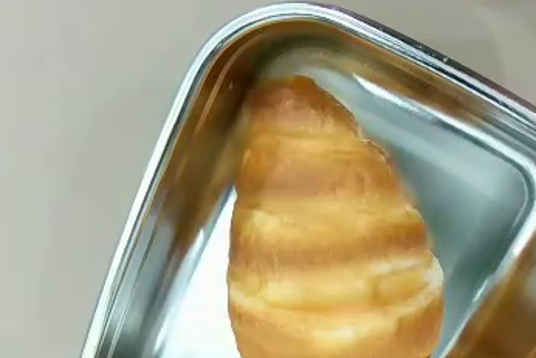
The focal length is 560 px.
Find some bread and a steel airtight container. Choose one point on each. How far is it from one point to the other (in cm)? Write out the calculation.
Bread: at (333, 293), depth ≈ 15.5 cm
Steel airtight container: at (155, 216), depth ≈ 15.1 cm
Gap in the image plane ≈ 5.4 cm
Depth gap = 15.5 - 15.1 = 0.4 cm
Total distance = √(gap in the image plane² + depth gap²) = √(5.4² + 0.4²) = 5.4 cm
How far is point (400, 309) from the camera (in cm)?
16.0
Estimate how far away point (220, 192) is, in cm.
19.1
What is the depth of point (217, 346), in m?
0.210
